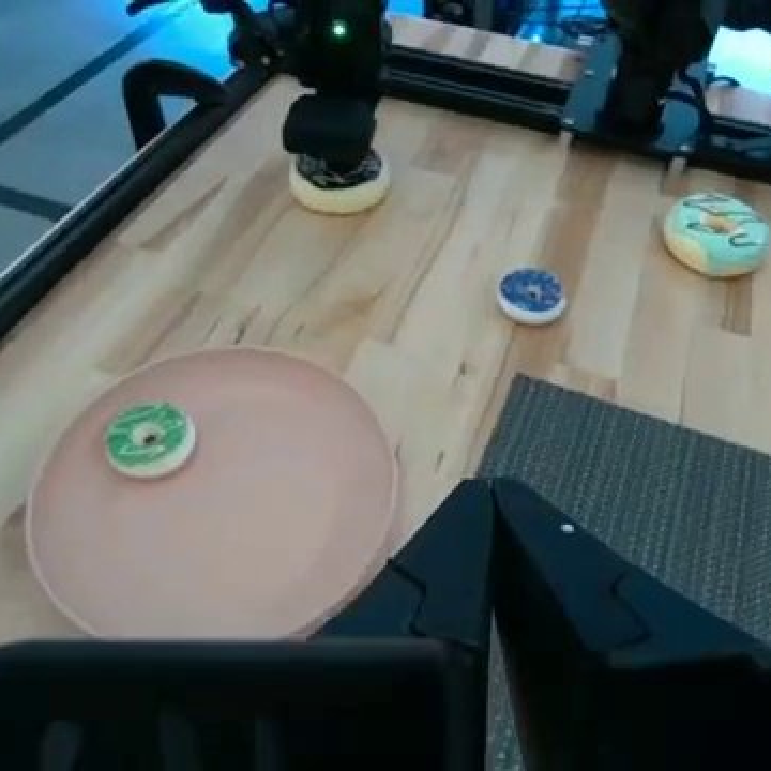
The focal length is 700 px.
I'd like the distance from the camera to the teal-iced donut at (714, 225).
54.8 centimetres

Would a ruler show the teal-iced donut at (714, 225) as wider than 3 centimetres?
yes

